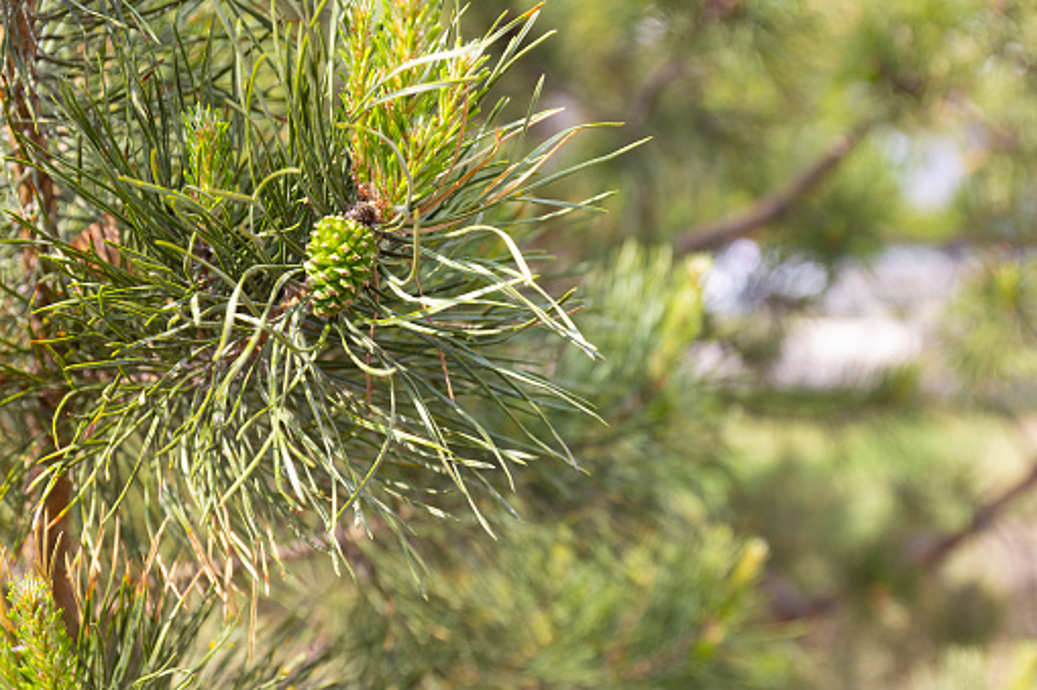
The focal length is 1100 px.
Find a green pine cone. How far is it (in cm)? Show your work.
Pixel: (339, 263)
Edge pixels: (326, 316), (349, 218)
Span in the image = √((349 − 326)² + (316 − 218)²) = 101 px
Actual span ≈ 3.4 cm
Depth = focal length × actual span ÷ span in the image = 1100 × 3.4 ÷ 101 = 37.0 cm
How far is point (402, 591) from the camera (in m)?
0.547
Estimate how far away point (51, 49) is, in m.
0.422
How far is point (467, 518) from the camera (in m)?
0.521
